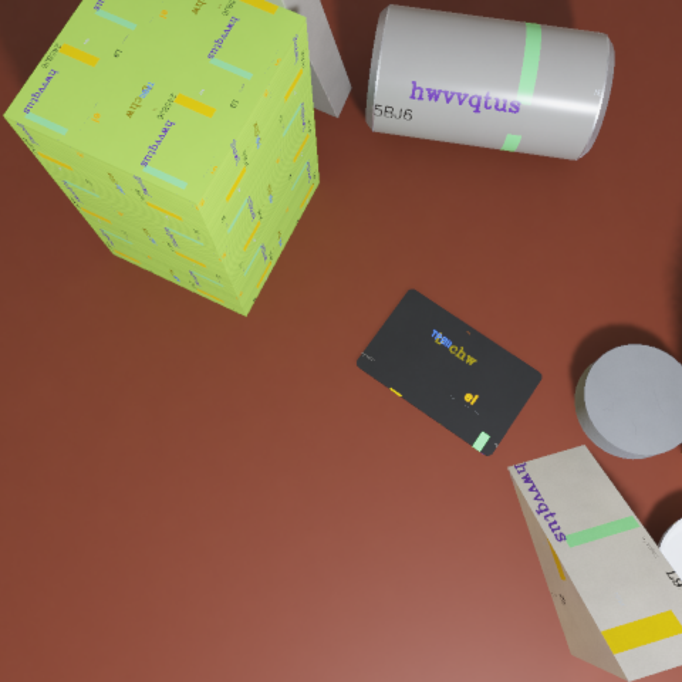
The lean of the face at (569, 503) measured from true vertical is 50 deg.
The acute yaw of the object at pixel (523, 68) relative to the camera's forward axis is 78 deg.
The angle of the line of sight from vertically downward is 16 deg.
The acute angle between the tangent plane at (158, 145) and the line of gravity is 90 deg.
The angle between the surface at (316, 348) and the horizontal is 0 deg.
